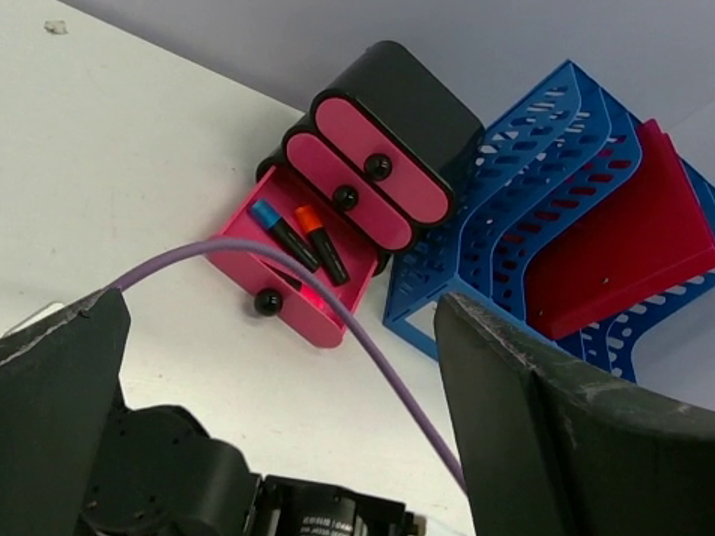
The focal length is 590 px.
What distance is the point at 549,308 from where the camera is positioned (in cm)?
73.2

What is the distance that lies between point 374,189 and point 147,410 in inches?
17.19

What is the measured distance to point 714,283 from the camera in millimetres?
780

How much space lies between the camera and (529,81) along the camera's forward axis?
0.905 metres

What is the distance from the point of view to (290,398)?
59.7 cm

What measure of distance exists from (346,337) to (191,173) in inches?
10.27

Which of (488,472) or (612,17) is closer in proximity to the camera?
(488,472)

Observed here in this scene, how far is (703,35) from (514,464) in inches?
38.30

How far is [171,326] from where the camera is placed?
55.2 centimetres

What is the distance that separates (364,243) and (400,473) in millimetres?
270

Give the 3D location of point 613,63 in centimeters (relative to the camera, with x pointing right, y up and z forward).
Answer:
(37.9, 30.4, 89.5)

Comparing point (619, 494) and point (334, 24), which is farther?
point (334, 24)

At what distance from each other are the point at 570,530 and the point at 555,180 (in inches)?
25.92

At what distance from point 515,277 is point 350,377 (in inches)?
9.69

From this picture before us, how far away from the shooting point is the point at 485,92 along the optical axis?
912 millimetres

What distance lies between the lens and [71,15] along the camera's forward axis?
66.8 centimetres

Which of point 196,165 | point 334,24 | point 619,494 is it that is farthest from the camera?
point 334,24

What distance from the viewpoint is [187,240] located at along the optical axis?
0.612 metres

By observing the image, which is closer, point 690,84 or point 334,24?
point 334,24

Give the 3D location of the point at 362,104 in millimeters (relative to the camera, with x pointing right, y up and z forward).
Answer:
(5, 171, 610)

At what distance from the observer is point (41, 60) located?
606 millimetres

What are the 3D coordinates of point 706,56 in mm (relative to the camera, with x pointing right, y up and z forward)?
(516, 315, 905)

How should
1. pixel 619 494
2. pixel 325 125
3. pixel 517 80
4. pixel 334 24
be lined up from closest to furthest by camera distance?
pixel 619 494 < pixel 325 125 < pixel 334 24 < pixel 517 80
